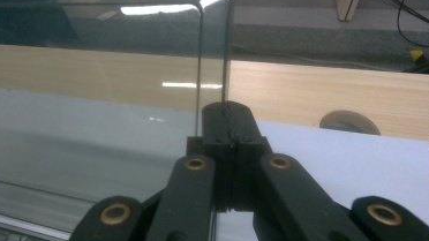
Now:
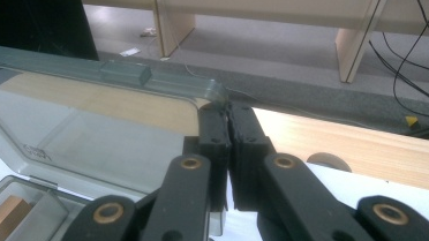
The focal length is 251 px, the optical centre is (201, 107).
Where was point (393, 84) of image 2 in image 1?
[397, 17]
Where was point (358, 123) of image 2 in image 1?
[359, 64]
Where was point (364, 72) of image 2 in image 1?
[365, 6]
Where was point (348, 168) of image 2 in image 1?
[374, 128]
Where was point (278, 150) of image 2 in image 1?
[280, 113]
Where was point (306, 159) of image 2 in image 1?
[317, 122]
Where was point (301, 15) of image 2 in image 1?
out of view
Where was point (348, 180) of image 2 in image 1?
[380, 147]
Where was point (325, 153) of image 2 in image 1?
[342, 111]
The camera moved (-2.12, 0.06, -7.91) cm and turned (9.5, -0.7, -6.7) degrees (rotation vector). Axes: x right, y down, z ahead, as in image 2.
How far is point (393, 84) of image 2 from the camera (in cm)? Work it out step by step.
Same point in image 1: (397, 17)
Lens distortion: small
With the camera's turn undone = (397, 17) rotated by (-9.5, 0.7, 6.7) degrees = (401, 84)
Parallax in x = 401 − 393 = 8 px, too small to triangulate
Depth by eye ≈ 146.1 cm
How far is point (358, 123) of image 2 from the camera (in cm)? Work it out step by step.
Same point in image 1: (359, 64)
Lens distortion: small
With the camera's turn undone = (359, 64) rotated by (-9.5, 0.7, 6.7) degrees = (363, 125)
Parallax in x = 363 − 358 = 5 px, too small to triangulate
Depth by eye ≈ 125.0 cm
